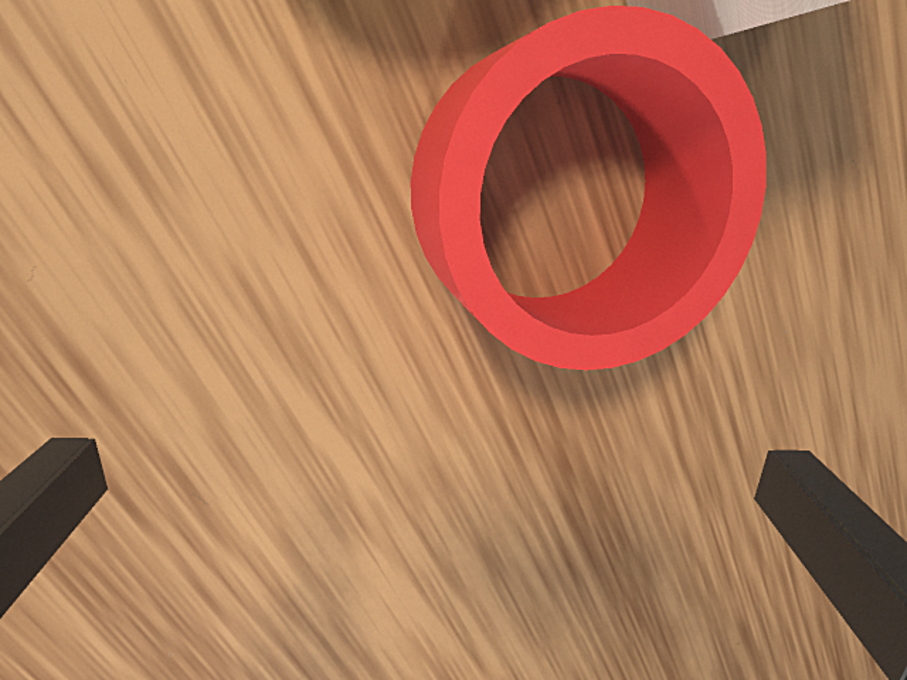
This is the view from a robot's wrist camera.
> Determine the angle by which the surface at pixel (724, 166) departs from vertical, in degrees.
1
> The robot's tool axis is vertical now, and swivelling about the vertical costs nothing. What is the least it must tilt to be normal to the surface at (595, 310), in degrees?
90
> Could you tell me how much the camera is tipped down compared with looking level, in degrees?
68
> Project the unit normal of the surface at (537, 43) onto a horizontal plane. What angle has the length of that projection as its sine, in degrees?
0
